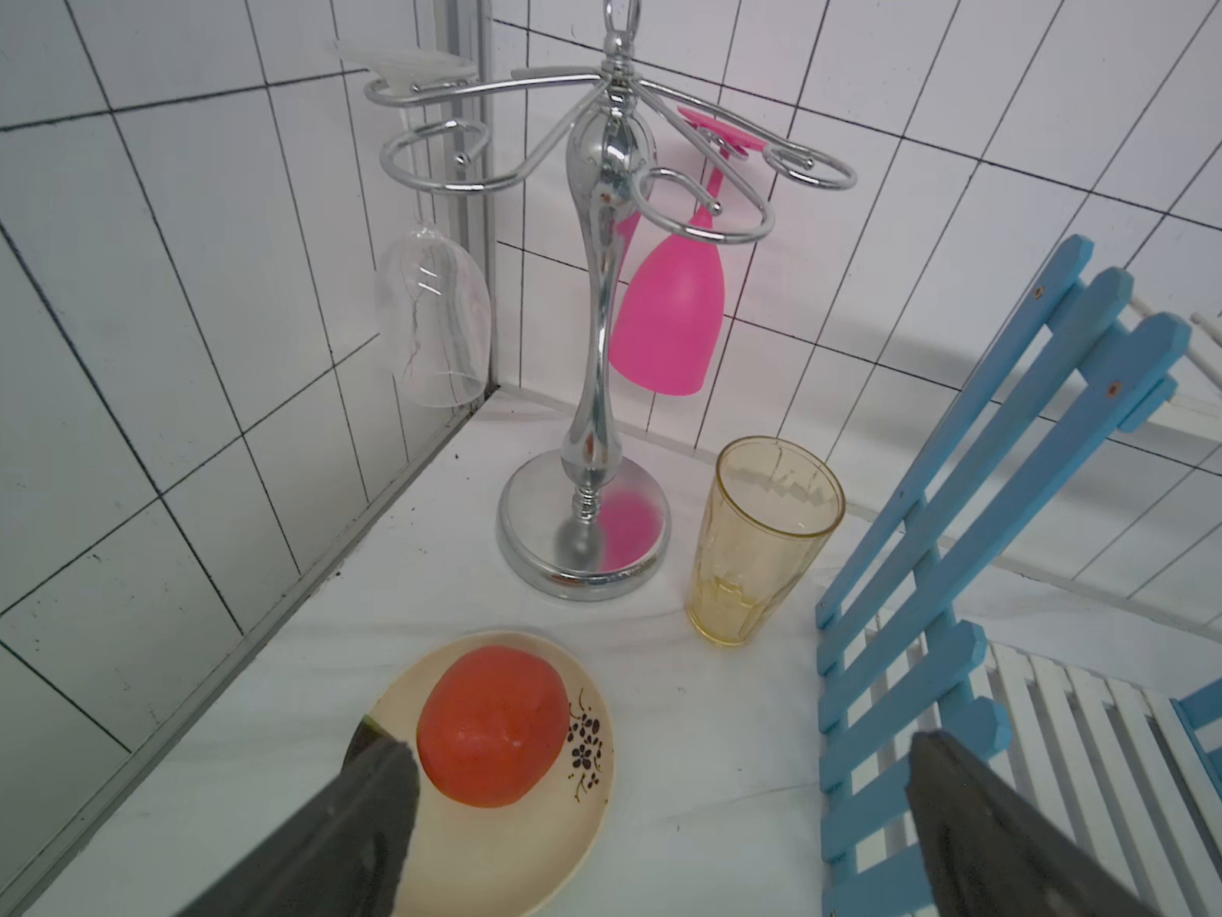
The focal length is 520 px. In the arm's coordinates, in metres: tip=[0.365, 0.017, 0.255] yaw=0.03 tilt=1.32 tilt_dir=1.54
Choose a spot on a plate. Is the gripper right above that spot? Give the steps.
Plate: pixel (520, 846)
Spot straight below the gripper: below the picture
Offset right in the picture ~ -0.015 m
Offset up in the picture ~ 0.042 m
Picture right, in the arm's axes = (cos(yaw), sin(yaw)) = (cos(0.03), sin(0.03)) = (1.000, 0.030)
Picture up, in the arm's axes = (-sin(yaw), cos(yaw)) = (-0.030, 1.000)
Move = offset right * picture right + offset up * picture up = -0.015 * (1.000, 0.030) + 0.042 * (-0.030, 1.000) = (-0.016, 0.042) m
Target = tip + move = (0.365, 0.017) + (-0.016, 0.042) = (0.349, 0.059) m
Distance to move = sqrt((-0.016)**2 + 0.042**2) = 0.045 m
Lined up (within 0.02 m)? 0.045 >= 0.02, so no
